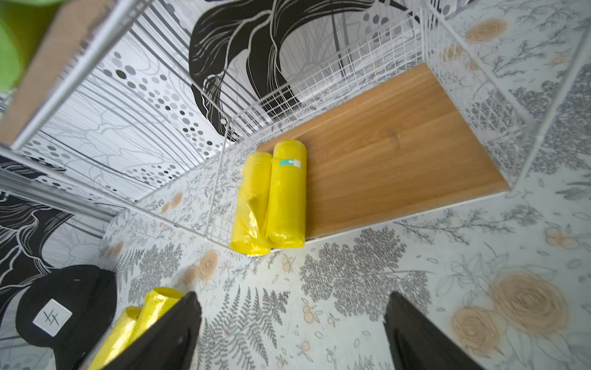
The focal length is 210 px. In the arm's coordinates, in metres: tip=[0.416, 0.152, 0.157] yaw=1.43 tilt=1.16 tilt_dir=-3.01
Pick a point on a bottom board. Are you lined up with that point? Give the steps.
Bottom board: at (399, 154)
Where the gripper would land if it went straight down: (370, 325)
Offset right in the image ≈ 0.068 m
Offset up in the image ≈ 0.154 m
Image right, in the arm's axes = (cos(yaw), sin(yaw)) = (cos(1.43), sin(1.43)) = (0.140, 0.990)
Image up, in the arm's axes = (-sin(yaw), cos(yaw)) = (-0.990, 0.140)
Move = offset right × image right + offset up × image up = 0.068 × (0.140, 0.990) + 0.154 × (-0.990, 0.140) = (-0.143, 0.089) m
Target = tip + move = (0.416, 0.152) + (-0.143, 0.089) = (0.273, 0.241) m
Length of the move = √((-0.143)² + 0.089²) = 0.168 m
Lined up (within 0.02 m)? 0.168 ≥ 0.02, so no
